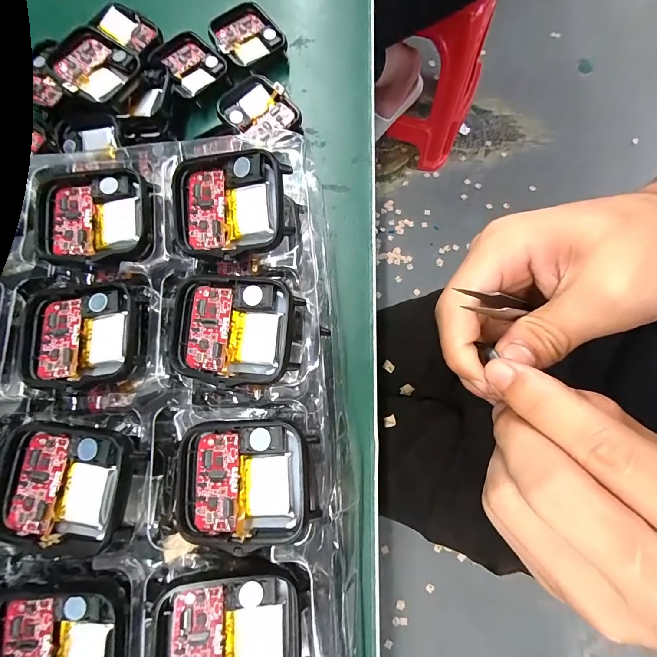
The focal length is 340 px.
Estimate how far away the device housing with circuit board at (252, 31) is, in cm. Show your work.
Edge pixels: (227, 11), (260, 63)
Actual size ≈ 3.8 cm
Size in the image = √((260 - 227)² + (63 - 11)²) = 62 px
Distance from the camera = focal length · actual size / size in the image = 340 · 3.8 / 62 = 20.8 cm
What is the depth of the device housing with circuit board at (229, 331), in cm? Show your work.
Edge pixels: (173, 333), (302, 333)
Actual size ≈ 4.6 cm
Size in the image = 302 - 173 = 129 px
Distance from the camera = focal length · actual size / size in the image = 340 · 4.6 / 129 = 12.1 cm
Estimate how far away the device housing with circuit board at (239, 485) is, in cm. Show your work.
Edge pixels: (176, 511), (320, 511)
Actual size ≈ 4.7 cm
Size in the image = 320 - 176 = 144 px
Distance from the camera = focal length · actual size / size in the image = 340 · 4.7 / 144 = 11.1 cm
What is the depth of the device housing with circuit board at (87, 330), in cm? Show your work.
Edge pixels: (23, 336), (138, 336)
Actual size ≈ 4.3 cm
Size in the image = 138 - 23 = 115 px
Distance from the camera = focal length · actual size / size in the image = 340 · 4.3 / 115 = 12.7 cm
